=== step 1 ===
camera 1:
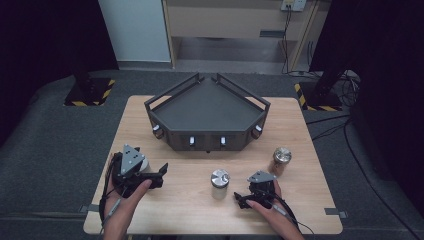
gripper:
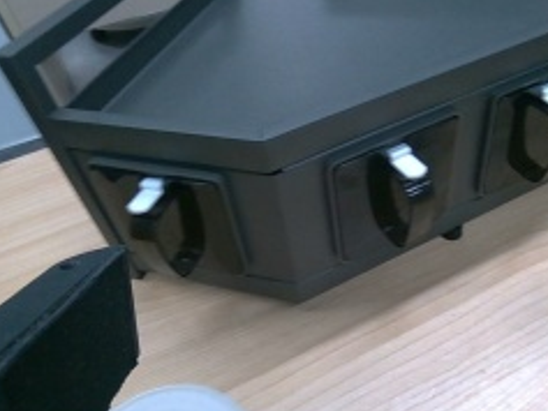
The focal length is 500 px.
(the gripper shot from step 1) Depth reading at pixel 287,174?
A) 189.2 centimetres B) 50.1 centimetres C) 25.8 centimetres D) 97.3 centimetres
C
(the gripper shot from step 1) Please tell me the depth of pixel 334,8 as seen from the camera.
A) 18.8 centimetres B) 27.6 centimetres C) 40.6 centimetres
C
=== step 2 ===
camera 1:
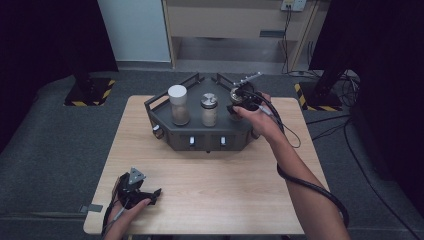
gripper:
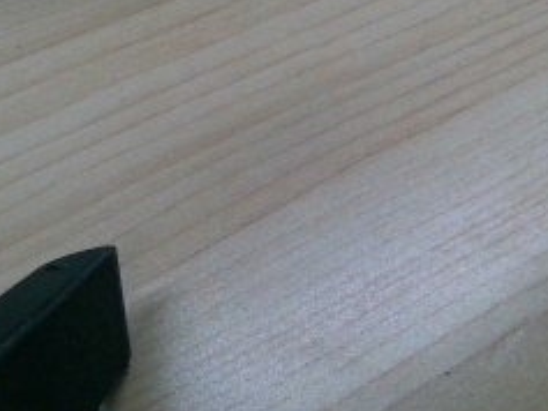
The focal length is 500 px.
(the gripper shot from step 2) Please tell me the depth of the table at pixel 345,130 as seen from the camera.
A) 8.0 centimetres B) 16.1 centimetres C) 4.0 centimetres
B
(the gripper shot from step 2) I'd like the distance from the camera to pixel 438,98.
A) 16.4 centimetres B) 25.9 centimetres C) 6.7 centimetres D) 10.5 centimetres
A
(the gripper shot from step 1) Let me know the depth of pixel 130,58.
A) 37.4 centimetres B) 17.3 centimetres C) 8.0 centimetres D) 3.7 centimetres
A
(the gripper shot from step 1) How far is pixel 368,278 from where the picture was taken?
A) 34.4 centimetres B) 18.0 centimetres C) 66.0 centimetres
A
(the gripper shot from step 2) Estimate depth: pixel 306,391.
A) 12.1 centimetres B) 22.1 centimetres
A
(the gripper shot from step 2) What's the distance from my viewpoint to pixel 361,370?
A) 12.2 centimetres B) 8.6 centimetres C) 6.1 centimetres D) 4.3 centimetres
A
